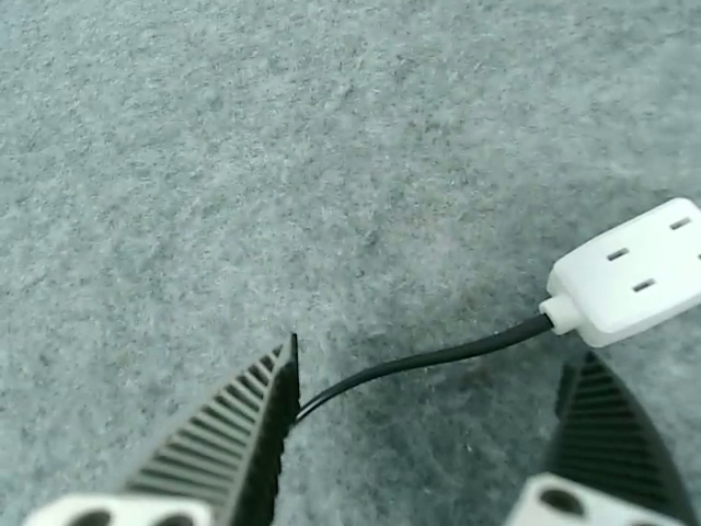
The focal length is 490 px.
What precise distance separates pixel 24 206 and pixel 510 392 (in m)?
0.240

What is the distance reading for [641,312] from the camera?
5.73 inches

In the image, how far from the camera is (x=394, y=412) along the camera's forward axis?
16.6cm

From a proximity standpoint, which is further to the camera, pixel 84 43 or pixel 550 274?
pixel 84 43

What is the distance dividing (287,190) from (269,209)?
0.012 m

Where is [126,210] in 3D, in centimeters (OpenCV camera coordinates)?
(-10.3, -2.5, 22.9)

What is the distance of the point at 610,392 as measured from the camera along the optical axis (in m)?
0.099

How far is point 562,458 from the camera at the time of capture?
0.085 metres

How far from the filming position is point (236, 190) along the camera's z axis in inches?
8.74

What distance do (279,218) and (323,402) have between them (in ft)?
0.270

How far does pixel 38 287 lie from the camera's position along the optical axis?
219 millimetres

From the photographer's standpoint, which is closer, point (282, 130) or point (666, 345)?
point (666, 345)

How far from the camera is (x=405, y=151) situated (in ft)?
0.695

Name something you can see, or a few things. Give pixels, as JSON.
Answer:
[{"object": "thin black cord", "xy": [498, 341]}]

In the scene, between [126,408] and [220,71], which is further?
[220,71]

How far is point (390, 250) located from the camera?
0.631 feet

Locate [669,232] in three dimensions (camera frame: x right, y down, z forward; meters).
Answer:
(0.100, -0.010, 0.154)

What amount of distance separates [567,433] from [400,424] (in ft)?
0.261
